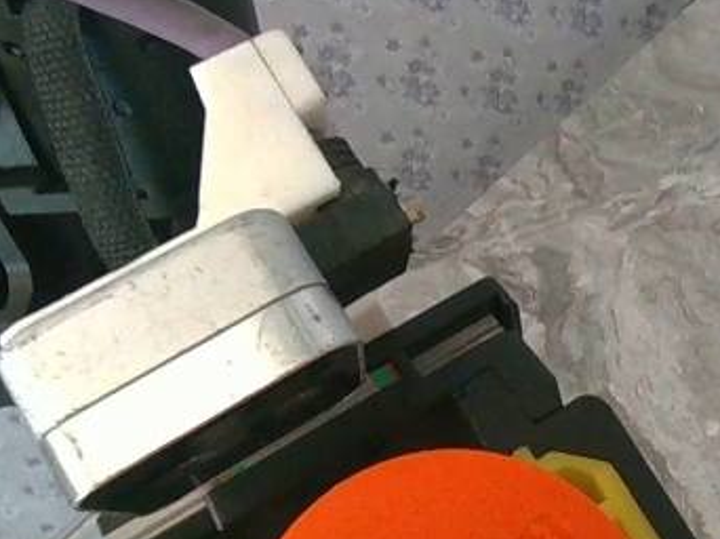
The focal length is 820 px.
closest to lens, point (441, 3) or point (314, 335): point (314, 335)
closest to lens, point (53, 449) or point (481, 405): point (53, 449)
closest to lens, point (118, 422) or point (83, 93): point (118, 422)
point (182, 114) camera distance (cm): 18.5
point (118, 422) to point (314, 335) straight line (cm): 2.5
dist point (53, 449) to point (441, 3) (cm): 72.0
